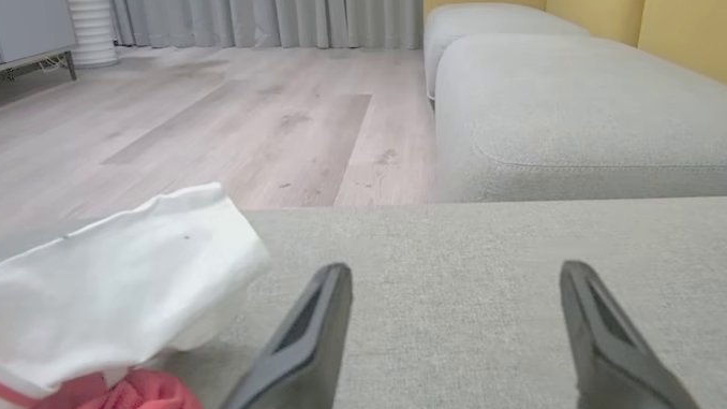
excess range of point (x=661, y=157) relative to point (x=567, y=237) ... 9.6 inches
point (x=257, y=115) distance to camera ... 83.2 inches
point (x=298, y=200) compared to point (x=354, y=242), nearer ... Point (x=354, y=242)
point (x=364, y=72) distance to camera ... 113.6 inches
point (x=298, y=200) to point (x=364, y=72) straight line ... 66.0 inches
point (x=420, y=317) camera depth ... 11.1 inches
